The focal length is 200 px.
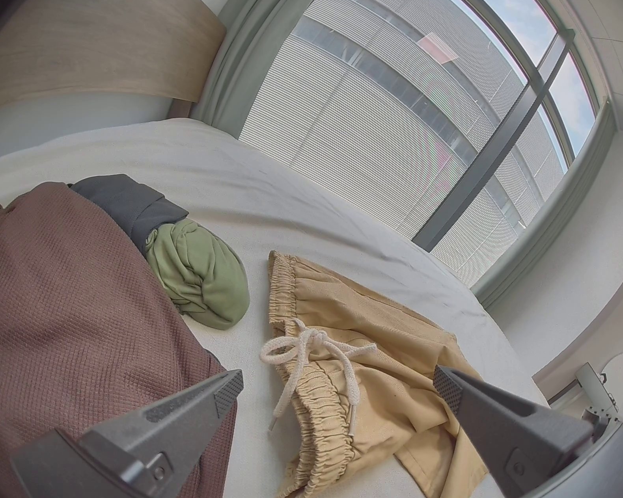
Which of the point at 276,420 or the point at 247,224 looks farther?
the point at 247,224

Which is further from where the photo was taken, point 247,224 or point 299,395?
point 247,224

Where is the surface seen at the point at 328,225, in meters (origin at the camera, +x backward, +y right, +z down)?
(-0.559, 0.046, -0.065)

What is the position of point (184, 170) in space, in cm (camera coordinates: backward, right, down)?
(-39.9, -27.7, -17.4)

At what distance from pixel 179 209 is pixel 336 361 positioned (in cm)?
25.3

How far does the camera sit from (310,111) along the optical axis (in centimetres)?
98.0

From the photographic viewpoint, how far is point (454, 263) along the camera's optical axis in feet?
4.516

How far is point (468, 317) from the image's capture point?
24.75 inches

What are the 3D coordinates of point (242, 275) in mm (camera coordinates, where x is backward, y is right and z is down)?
(-224, -77, 29)

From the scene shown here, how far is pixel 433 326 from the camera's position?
1.314 ft

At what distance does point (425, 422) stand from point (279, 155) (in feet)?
3.961

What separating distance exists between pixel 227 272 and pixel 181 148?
1.632ft

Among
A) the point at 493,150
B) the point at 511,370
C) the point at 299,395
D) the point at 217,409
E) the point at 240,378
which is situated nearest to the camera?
the point at 217,409

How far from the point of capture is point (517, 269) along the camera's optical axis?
1.232 metres

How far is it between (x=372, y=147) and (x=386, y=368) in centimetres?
117.9

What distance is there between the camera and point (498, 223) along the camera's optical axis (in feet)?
3.967

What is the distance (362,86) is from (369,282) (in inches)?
42.54

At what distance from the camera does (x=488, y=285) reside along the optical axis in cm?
132.5

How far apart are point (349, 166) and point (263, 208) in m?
0.860

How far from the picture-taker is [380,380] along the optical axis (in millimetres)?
150

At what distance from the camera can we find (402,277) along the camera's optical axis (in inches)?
21.87

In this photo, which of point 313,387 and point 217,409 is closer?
point 217,409

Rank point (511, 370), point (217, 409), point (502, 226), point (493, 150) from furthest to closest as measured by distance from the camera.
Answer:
point (502, 226) → point (493, 150) → point (511, 370) → point (217, 409)
